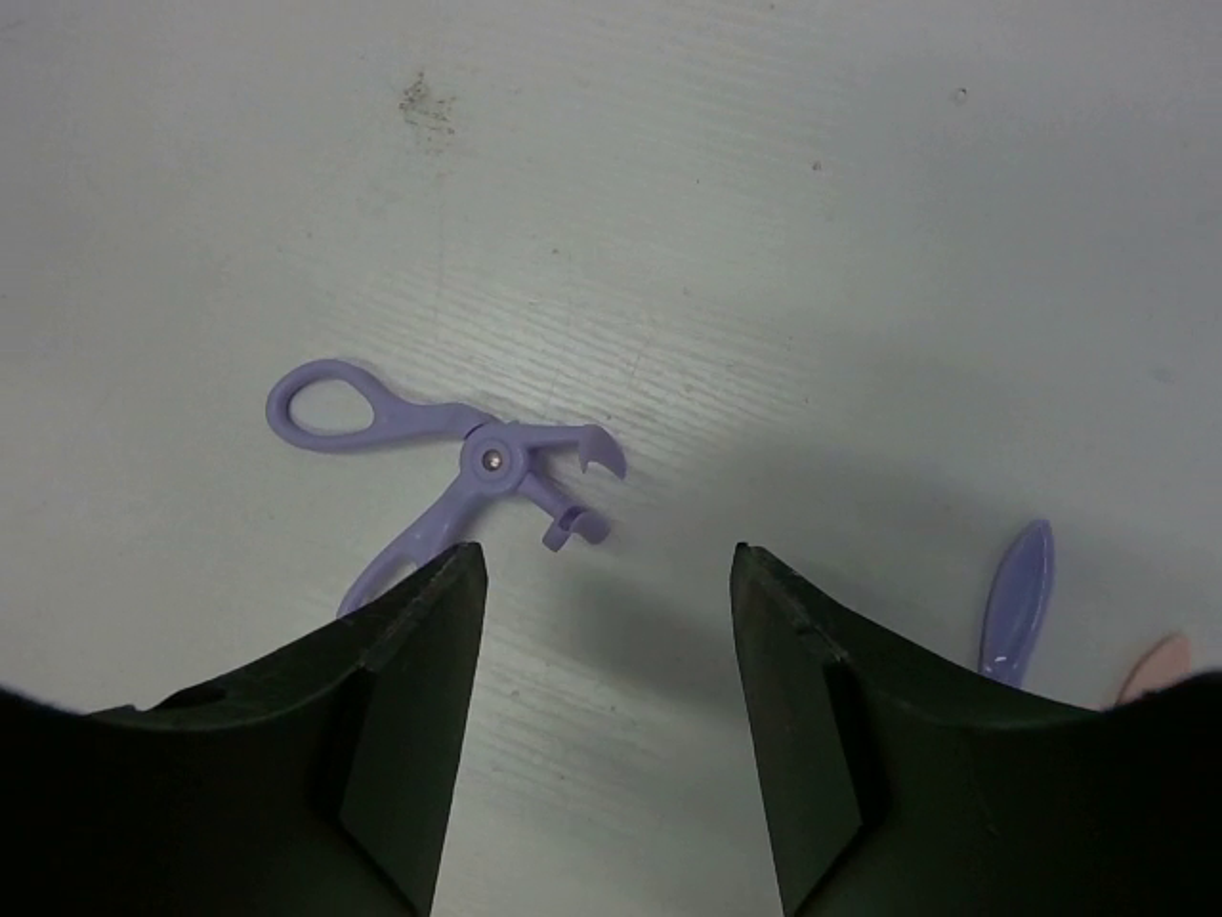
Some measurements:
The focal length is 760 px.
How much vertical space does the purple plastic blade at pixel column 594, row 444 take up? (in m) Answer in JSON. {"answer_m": 0.016}
